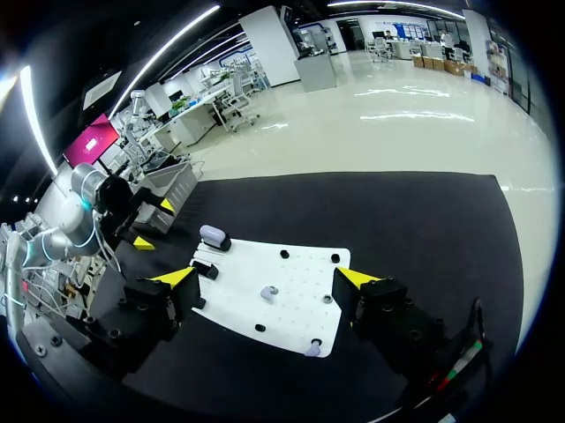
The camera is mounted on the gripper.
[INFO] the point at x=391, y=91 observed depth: 224.3 cm
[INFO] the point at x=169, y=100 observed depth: 514.3 cm
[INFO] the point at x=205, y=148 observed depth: 314.2 cm
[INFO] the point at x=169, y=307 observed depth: 6.1 cm
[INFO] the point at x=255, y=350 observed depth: 20.4 cm
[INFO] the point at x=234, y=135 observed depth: 299.5 cm
